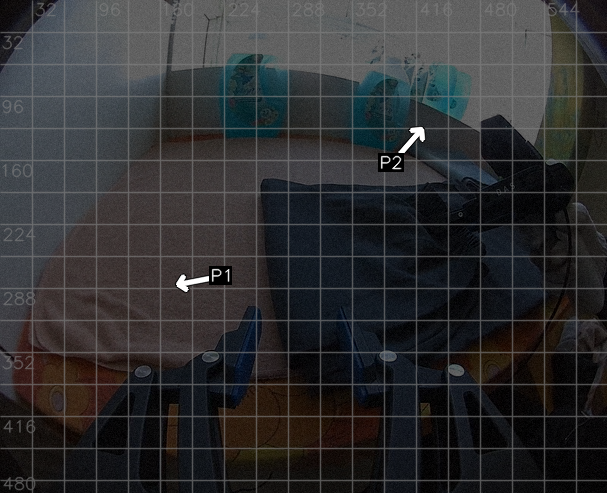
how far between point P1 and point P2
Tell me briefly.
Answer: The vector from point P1 to point P2 has a length of 31.1in.
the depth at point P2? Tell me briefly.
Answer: The depth of point P2 is 24.0in.
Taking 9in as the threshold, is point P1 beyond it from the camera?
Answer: no
